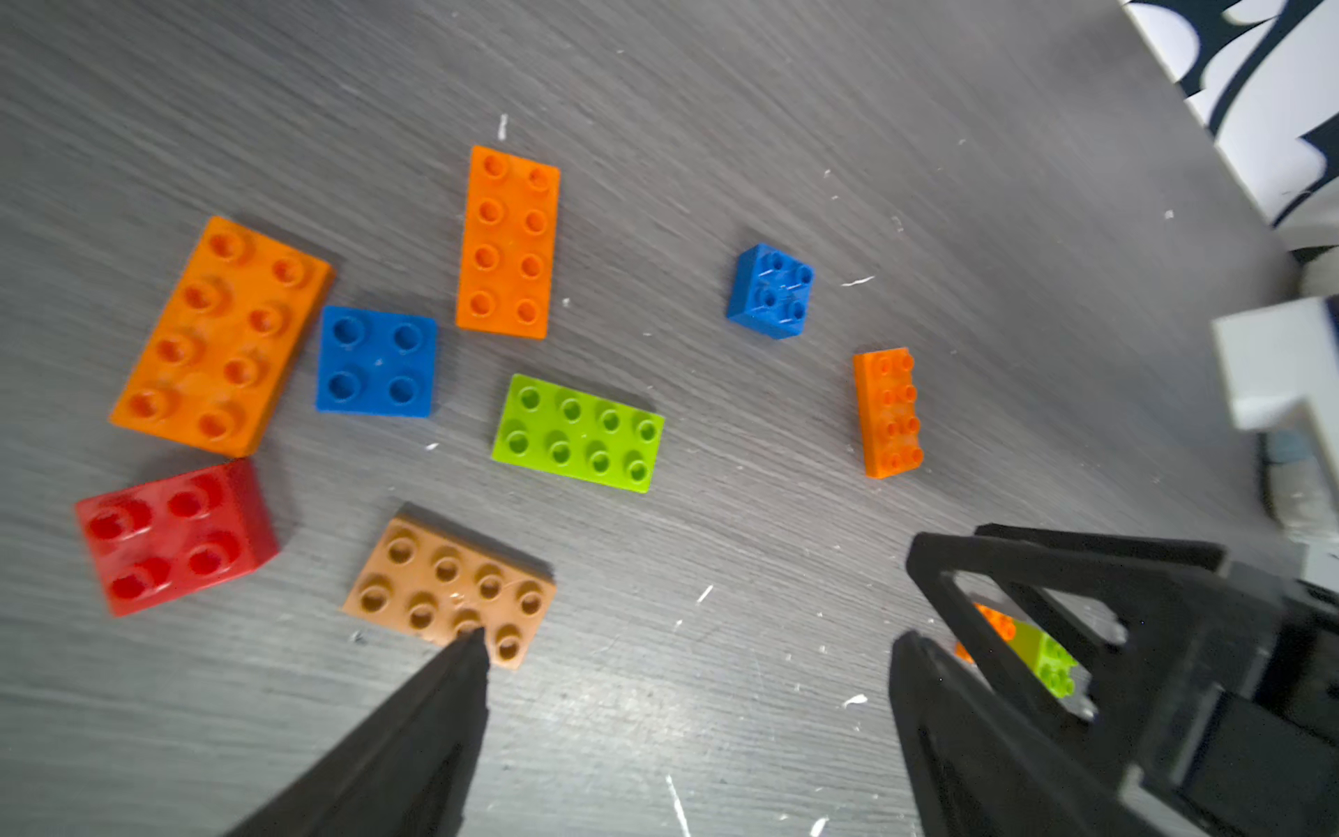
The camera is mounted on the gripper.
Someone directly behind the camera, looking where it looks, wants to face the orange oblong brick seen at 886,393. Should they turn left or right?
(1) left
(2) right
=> (2) right
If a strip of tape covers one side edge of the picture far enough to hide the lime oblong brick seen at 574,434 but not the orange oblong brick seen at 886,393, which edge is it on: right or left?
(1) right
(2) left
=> (2) left
